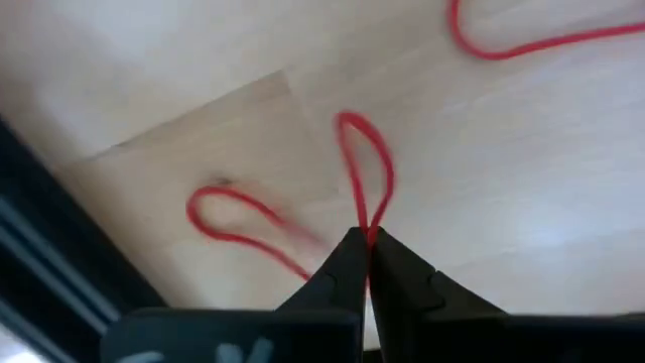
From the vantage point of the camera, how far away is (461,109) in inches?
3.80

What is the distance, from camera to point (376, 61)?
0.09 m

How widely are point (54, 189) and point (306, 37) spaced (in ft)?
0.37

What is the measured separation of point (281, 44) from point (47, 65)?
0.08 metres

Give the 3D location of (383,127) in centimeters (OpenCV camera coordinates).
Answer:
(1.8, -1.8, 10.3)

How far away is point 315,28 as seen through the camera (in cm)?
9.1

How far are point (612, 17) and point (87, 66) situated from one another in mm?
150

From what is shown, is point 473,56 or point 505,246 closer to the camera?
point 473,56

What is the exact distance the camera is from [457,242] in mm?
122

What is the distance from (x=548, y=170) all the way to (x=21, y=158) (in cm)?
18.1

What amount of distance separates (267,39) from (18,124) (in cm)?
10.1

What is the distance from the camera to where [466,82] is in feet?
0.30

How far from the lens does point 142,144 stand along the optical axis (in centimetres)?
11.7

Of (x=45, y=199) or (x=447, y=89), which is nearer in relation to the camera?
(x=447, y=89)

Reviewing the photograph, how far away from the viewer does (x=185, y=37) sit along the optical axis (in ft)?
0.32

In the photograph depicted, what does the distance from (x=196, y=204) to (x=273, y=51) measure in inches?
2.63

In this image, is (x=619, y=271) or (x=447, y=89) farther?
(x=619, y=271)

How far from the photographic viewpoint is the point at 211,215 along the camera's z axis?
5.10 inches

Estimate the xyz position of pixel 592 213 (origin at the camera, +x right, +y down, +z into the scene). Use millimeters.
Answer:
(90, 9, 109)

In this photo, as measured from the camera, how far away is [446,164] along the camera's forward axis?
10.6cm

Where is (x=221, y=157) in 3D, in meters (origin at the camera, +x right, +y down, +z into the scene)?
(-0.037, -0.010, 0.115)
